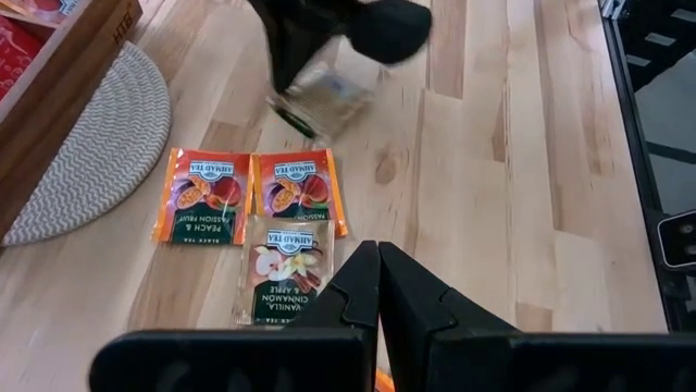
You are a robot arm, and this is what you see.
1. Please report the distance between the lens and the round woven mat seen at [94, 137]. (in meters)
Somewhere near 0.264 meters.
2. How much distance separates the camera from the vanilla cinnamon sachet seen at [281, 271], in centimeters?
24.8 centimeters.
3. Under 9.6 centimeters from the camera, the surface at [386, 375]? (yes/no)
no
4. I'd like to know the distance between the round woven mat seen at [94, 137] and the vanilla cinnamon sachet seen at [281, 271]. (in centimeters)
Approximately 17.6 centimeters.
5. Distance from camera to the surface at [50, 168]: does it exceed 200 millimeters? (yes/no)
yes
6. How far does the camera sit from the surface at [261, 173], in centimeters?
Around 27.7 centimeters.
